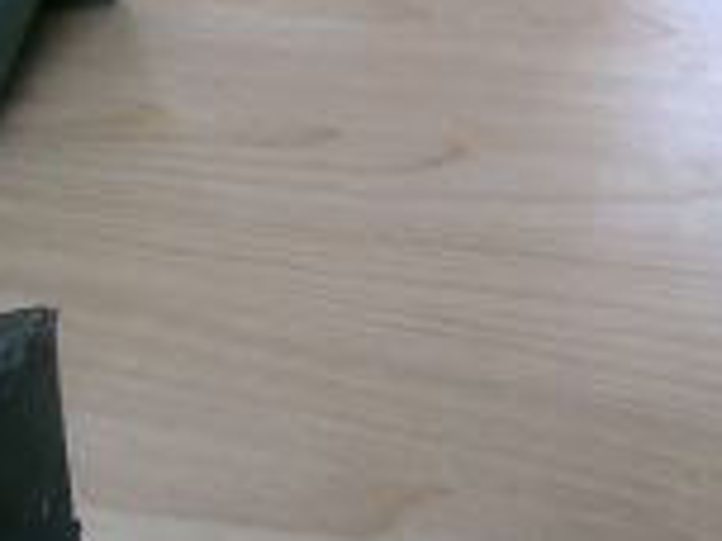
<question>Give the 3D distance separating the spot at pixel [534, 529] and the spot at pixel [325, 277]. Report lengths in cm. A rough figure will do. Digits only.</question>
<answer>8</answer>
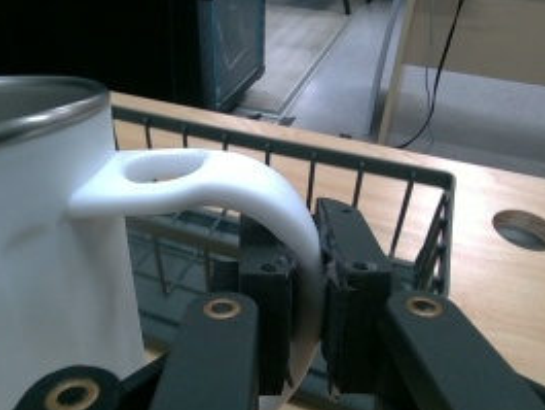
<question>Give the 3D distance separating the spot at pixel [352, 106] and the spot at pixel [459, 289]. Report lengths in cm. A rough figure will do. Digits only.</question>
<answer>183</answer>
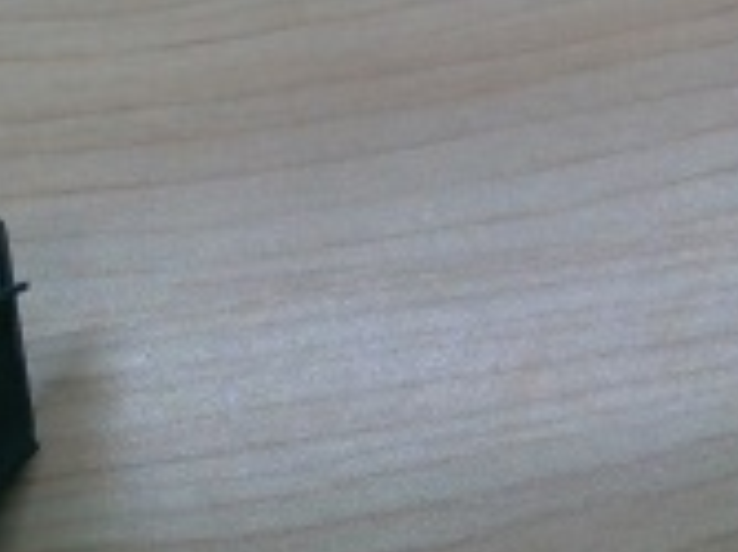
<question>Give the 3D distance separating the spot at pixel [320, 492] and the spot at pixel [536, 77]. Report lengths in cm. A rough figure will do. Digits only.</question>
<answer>7</answer>
